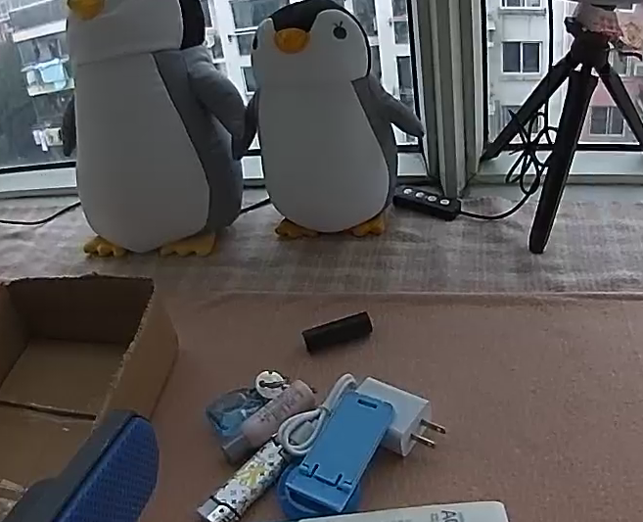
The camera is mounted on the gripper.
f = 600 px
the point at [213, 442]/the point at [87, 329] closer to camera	the point at [213, 442]
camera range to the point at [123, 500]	97 mm
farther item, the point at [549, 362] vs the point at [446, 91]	the point at [446, 91]
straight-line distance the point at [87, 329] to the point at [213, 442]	166 mm
